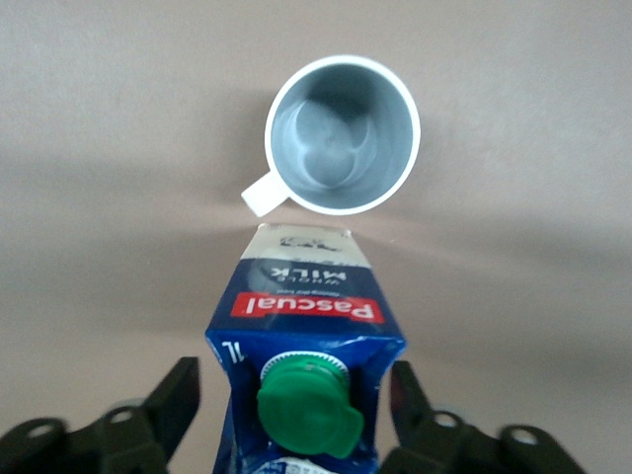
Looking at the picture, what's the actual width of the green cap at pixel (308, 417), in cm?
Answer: It's about 3.1 cm across.
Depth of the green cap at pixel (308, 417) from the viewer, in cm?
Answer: Close to 13.1 cm.
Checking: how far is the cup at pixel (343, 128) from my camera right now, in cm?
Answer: Roughly 29.0 cm from the viewpoint.
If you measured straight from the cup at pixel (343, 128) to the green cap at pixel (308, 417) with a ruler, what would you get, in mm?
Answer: 217 mm or so.
